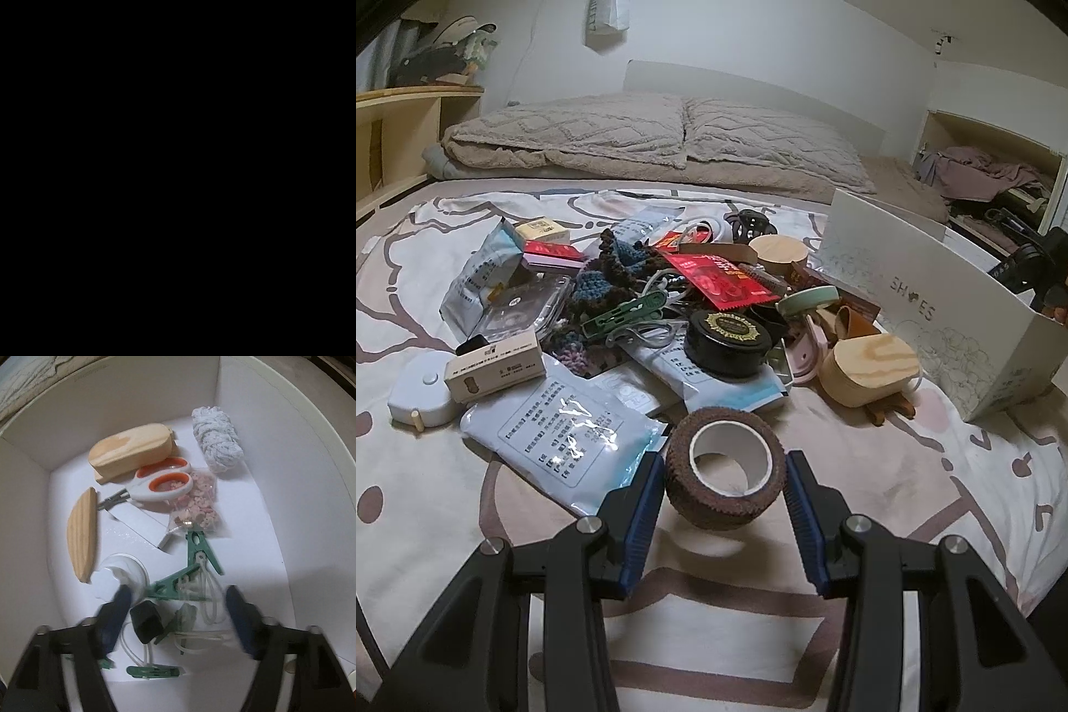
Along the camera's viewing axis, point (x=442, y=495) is 11 centimetres out.
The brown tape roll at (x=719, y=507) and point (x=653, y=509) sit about 2 centimetres from each other.
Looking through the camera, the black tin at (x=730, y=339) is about 18 centimetres away.
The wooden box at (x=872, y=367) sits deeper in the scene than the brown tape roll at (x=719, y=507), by 12 centimetres.
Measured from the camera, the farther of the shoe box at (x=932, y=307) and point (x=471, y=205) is point (x=471, y=205).
